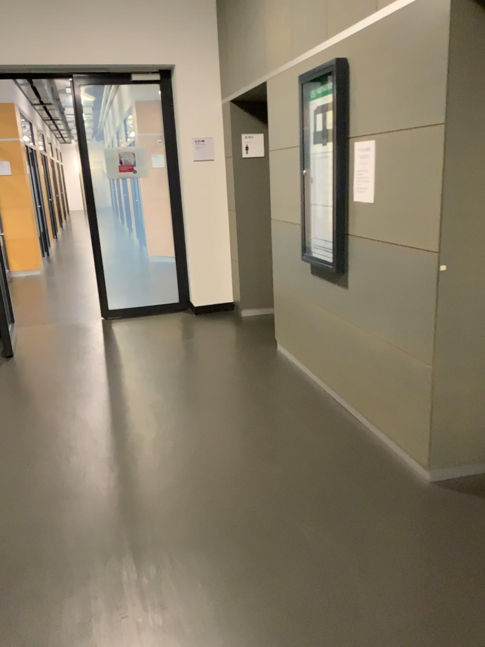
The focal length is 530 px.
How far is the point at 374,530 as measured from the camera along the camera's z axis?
219 cm

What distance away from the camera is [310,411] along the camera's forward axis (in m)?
3.31

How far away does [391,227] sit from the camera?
2.56 metres

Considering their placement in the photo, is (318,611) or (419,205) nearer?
(318,611)

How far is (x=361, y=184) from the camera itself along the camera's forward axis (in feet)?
9.10

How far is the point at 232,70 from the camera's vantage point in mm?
4824

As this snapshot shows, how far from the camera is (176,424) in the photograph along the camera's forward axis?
10.6ft

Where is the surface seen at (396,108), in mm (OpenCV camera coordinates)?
(688, -921, 2365)

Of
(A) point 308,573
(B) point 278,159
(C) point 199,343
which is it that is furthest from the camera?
(C) point 199,343

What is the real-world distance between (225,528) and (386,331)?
4.10ft

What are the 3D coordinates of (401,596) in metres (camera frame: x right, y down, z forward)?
(0.56, 0.97, 1.85)

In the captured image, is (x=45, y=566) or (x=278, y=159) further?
(x=278, y=159)

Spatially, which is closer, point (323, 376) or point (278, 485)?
point (278, 485)

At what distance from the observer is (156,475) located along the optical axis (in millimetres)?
2686

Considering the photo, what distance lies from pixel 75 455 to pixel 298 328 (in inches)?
70.8

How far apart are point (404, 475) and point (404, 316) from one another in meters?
0.77

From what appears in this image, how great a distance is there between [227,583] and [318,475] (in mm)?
815

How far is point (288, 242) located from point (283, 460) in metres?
1.75

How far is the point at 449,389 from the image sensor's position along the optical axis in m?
2.36

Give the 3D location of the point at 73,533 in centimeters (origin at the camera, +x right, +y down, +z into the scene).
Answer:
(-72, 92, 227)

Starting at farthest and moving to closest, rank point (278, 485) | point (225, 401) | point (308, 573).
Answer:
point (225, 401) > point (278, 485) > point (308, 573)

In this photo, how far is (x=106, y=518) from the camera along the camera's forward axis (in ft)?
7.76

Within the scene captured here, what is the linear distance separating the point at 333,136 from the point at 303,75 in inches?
22.3
